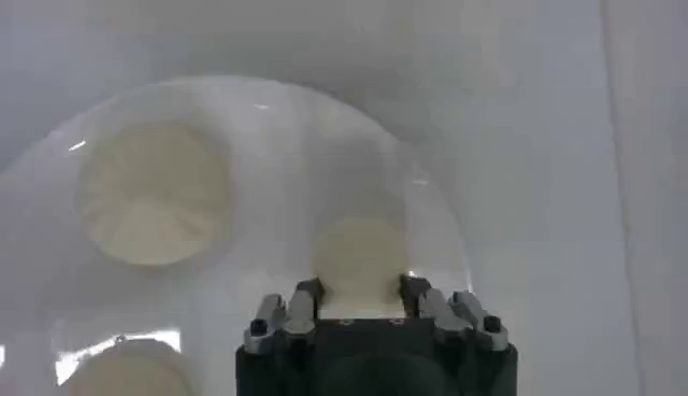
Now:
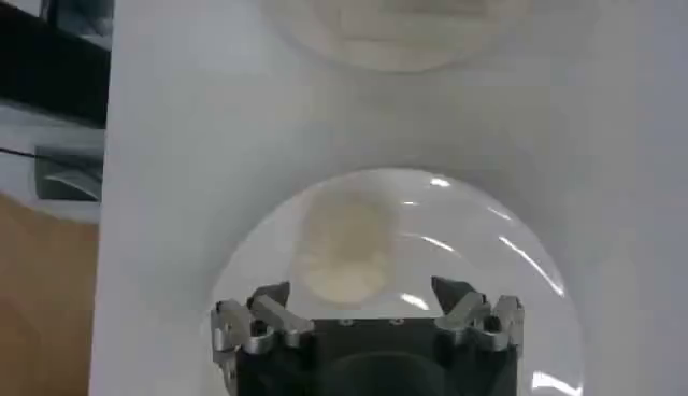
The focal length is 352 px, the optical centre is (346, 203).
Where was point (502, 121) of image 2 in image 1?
[360, 22]
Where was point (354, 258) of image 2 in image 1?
[177, 208]
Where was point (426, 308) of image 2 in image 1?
[287, 262]
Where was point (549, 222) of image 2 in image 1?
[426, 141]
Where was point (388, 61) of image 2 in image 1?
out of view
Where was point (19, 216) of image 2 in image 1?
out of view
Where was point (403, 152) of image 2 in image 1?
[236, 65]
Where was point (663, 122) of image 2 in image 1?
[532, 23]
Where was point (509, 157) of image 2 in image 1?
[372, 67]
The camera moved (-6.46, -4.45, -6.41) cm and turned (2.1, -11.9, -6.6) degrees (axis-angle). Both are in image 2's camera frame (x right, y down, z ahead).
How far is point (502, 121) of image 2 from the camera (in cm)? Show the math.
Same point in image 1: (360, 22)
Lens distortion: small
Corrected for the turn = (360, 22) rotated by (-2.1, 11.9, 6.6) degrees = (455, 39)
Shift in y = 39 − 121 = -82 px
Pixels from centre = 39 − 203 = -164 px
Depth = (focal length × move down − pixels from centre × move ahead) / shift = (352 × (-4.45) − (-164) × (-6.41)) / (-82) = (-1566.4 − 1051.24) / (-82) = -2617.64 / (-82) = 31.9 cm
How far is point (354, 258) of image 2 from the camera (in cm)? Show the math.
Same point in image 1: (177, 208)
Lens distortion: small
Corrected for the turn = (177, 208) rotated by (-2.1, 11.9, 6.6) degrees = (260, 206)
Shift in x = 260 − 354 = -94 px
Pixels from centre = 260 − 346 = -86 px
Depth = (focal length × move right − pixels from centre × move ahead) / shift = (352 × (-6.46) − (-86) × (-6.41)) / (-94) = (-2273.92 − 551.26) / (-94) = -2825.18 / (-94) = 30.1 cm
